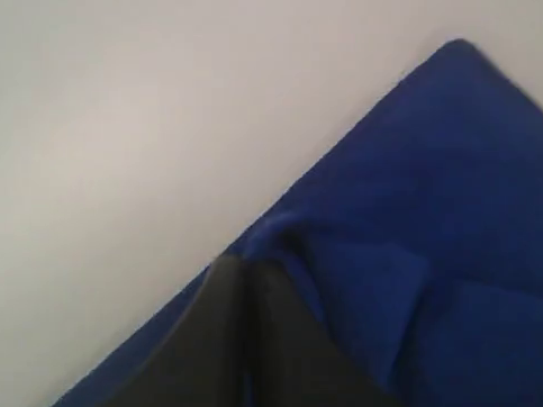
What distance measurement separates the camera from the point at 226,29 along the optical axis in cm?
24.3

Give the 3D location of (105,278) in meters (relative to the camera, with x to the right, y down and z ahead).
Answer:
(-0.067, 0.030, 0.224)

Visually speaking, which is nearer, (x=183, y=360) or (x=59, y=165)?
(x=183, y=360)

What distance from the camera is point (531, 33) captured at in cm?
25.3

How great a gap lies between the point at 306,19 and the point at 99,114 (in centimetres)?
10.2

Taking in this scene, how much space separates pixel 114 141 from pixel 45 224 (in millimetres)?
44

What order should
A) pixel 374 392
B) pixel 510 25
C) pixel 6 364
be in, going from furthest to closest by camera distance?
pixel 510 25
pixel 6 364
pixel 374 392

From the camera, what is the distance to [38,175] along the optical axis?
0.756 feet

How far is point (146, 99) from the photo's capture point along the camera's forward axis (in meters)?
0.239

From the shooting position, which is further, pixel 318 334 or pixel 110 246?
pixel 110 246

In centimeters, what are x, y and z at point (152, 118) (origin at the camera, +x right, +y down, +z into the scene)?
(-5.2, -3.7, 23.8)

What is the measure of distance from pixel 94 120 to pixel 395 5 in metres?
0.146

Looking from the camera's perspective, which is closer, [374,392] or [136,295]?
[374,392]

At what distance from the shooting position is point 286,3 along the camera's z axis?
25.0 cm

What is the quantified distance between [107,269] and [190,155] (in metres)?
0.058

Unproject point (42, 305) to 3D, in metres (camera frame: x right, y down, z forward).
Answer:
(-0.091, 0.040, 0.221)

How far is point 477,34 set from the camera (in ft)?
0.825

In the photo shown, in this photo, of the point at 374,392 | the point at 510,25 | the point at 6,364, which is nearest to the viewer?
the point at 374,392

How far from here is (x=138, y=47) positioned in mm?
239

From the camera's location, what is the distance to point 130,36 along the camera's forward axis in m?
0.240

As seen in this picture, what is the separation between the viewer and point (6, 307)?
220 mm

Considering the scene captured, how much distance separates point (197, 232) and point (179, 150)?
0.036 meters

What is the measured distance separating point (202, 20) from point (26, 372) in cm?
16.2
